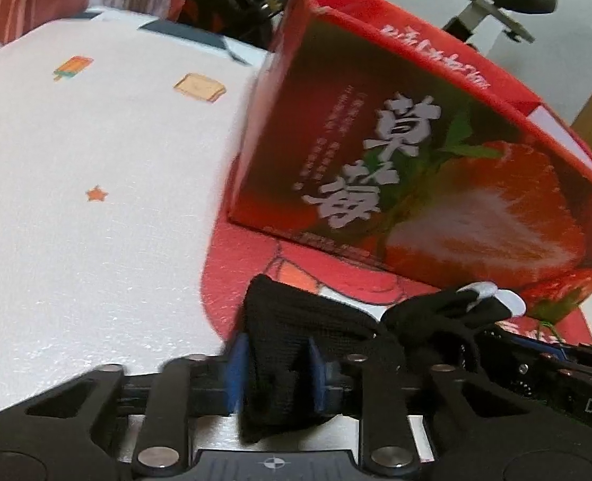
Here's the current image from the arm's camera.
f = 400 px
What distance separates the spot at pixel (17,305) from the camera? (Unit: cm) Approx. 13.5 centimetres.
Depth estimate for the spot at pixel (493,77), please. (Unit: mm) Approx. 355 millimetres.
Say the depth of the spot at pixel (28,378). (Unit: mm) Approx. 119 millimetres.
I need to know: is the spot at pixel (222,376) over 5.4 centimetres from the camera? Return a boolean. True
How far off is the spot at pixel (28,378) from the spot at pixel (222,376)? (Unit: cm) Approx. 8.5 centimetres.
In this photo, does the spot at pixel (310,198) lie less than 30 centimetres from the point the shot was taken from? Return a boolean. True
